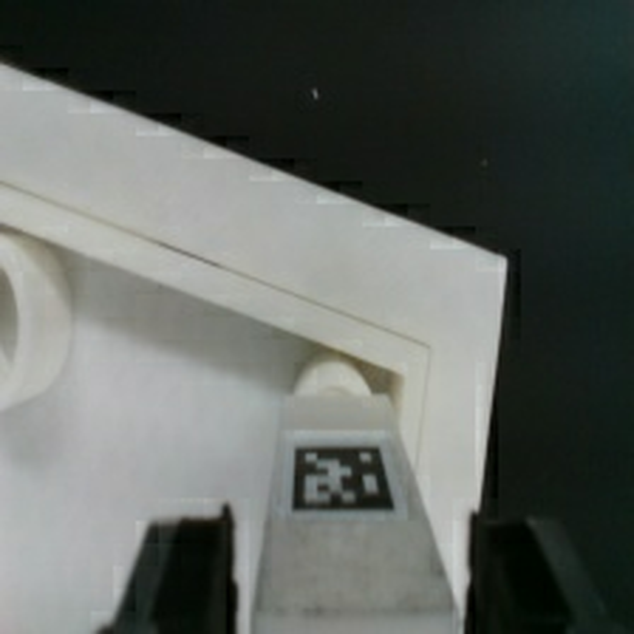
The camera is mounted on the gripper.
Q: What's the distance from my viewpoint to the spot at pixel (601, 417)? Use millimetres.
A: 166 millimetres.
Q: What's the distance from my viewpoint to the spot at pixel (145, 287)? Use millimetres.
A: 162 millimetres.
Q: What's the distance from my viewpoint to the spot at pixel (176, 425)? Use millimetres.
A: 163 millimetres.
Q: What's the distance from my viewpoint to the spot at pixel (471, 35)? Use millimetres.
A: 165 millimetres.
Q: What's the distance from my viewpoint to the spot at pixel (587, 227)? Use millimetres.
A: 165 millimetres.
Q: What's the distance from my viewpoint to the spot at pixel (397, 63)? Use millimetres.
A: 165 millimetres.
